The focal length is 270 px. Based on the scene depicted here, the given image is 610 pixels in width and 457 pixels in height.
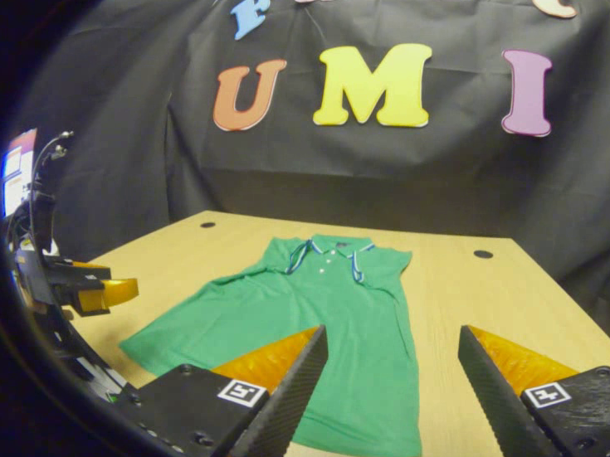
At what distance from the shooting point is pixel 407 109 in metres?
0.63

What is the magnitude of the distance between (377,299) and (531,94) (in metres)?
0.71

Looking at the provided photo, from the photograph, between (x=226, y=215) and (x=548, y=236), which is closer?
(x=548, y=236)

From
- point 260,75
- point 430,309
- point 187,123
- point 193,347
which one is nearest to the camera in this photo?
point 193,347

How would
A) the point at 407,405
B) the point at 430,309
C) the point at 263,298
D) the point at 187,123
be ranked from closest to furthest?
the point at 407,405 < the point at 430,309 < the point at 263,298 < the point at 187,123

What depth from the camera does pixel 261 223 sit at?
87.5 centimetres

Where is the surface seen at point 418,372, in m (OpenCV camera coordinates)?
(0.129, 0.221, 0.277)

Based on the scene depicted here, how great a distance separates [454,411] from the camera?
0.662ft

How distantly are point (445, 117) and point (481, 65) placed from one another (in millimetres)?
232

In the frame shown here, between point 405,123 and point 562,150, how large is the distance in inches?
18.80

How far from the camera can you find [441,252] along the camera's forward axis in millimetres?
598

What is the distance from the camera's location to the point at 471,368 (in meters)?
0.10

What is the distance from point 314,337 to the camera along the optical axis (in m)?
0.14

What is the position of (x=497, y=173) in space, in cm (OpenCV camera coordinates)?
(51.3, -17.1, 56.5)

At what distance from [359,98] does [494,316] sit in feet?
2.37

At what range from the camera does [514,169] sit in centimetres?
53.4

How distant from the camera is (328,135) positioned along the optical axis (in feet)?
2.46

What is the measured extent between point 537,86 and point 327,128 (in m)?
0.64

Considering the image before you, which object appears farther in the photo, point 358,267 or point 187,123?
point 187,123

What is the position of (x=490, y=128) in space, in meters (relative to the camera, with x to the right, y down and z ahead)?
(0.469, -0.305, 0.522)

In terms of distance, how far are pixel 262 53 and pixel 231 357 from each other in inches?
40.07

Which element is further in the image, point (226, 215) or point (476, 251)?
point (226, 215)

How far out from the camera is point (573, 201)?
0.45 meters
